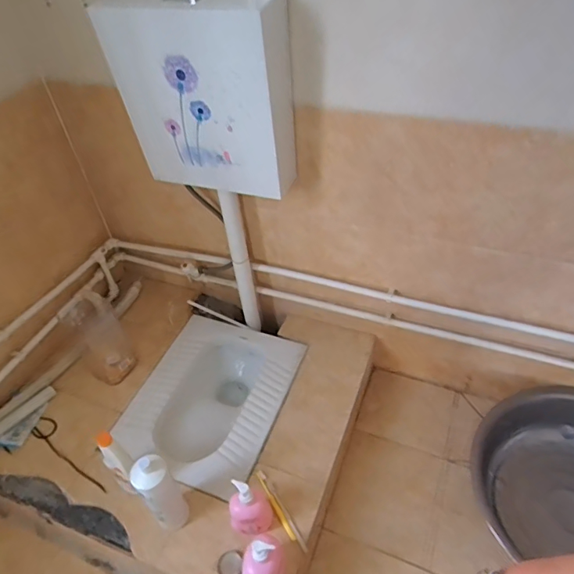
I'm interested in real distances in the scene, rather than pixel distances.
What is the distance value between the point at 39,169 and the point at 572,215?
1402 mm

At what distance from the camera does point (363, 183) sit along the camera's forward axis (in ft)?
3.734

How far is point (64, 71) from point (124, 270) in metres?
0.732

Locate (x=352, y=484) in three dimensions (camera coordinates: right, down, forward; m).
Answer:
(0.188, 0.569, 1.332)

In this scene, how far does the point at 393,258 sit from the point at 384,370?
1.641 feet

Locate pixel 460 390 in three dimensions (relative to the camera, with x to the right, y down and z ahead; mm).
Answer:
(573, 341, 1523)

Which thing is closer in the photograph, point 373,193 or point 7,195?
point 373,193

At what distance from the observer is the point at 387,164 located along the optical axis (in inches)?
42.35

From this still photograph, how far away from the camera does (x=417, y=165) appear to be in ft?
3.429

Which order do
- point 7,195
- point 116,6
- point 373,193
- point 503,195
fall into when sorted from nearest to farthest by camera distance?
point 116,6
point 503,195
point 373,193
point 7,195

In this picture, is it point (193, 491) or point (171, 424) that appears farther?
point (171, 424)

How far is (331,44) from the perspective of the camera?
968mm

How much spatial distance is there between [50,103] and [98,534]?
116.3 centimetres

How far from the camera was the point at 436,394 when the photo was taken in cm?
152.6

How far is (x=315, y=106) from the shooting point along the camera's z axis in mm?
1054

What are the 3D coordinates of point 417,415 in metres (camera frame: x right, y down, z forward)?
(0.420, 0.415, 1.491)

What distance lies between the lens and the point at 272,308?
1.595 m

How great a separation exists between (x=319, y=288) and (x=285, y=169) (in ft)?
1.320

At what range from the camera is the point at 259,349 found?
1.531 metres

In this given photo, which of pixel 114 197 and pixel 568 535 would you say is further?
pixel 114 197

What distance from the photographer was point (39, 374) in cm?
143.5

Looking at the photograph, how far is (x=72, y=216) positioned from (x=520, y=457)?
154.8cm

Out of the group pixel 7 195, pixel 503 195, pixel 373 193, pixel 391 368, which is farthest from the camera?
pixel 391 368
